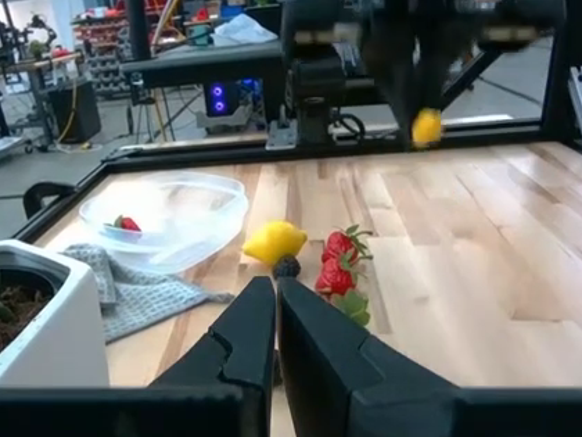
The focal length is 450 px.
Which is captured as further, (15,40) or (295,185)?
(15,40)

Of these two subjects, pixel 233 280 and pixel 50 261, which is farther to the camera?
pixel 233 280

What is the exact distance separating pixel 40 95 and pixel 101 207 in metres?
3.747

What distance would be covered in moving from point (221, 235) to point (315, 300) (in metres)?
0.383

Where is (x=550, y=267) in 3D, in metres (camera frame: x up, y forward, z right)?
(-0.044, 0.434, 0.232)

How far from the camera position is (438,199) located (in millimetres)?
588

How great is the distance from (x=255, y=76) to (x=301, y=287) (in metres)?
1.048

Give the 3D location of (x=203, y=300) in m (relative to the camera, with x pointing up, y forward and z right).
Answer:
(-0.073, 0.395, -0.079)

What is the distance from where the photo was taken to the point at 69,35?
13.397ft

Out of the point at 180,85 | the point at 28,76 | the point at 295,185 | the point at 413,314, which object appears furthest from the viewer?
the point at 28,76

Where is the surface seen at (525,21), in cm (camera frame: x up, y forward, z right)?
(13.4, 32.6, 15.8)

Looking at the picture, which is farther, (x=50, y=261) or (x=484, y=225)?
(x=484, y=225)

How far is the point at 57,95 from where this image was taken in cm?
369.4

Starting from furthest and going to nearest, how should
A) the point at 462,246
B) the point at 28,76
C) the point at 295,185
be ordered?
the point at 28,76 > the point at 295,185 > the point at 462,246

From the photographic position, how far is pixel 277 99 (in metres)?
1.053

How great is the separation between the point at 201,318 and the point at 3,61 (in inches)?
171.21

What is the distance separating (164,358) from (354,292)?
0.162 m

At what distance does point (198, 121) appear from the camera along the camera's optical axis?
349.7 cm

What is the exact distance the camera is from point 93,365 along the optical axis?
192mm

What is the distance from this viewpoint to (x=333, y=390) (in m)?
0.065

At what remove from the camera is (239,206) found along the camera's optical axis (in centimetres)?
49.7

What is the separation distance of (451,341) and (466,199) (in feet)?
0.920

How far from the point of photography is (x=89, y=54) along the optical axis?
162.55 inches
